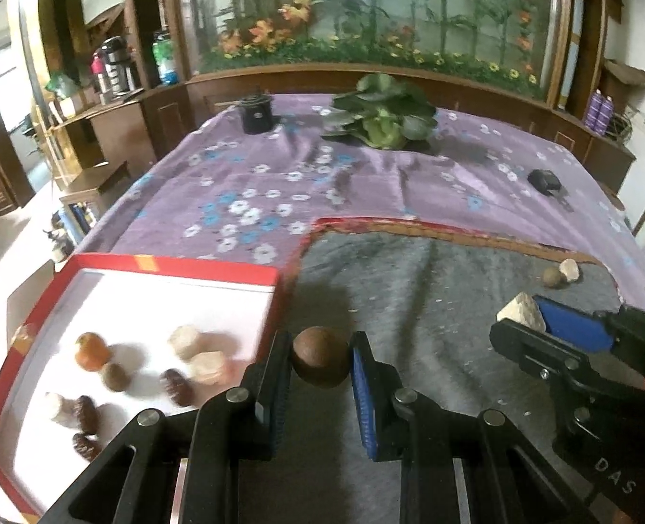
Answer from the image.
What distance separates the red tray at 180,265 from the camera in cm?
Answer: Roughly 23.6 cm from the viewpoint.
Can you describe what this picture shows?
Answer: A black gripper holds a round brown object over a grey cloth, next to a red-rimmed white tray of small items, with a second gripper at the right and a green plant further back on the table.
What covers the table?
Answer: The table is covered with a purple cloth with a flower pattern.
Using depth, how far is the black cylinder at 256,115 from the round brown fruit at 322,357 in cm?
Answer: Roughly 47.9 cm.
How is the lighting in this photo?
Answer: Bright and even, like daylight
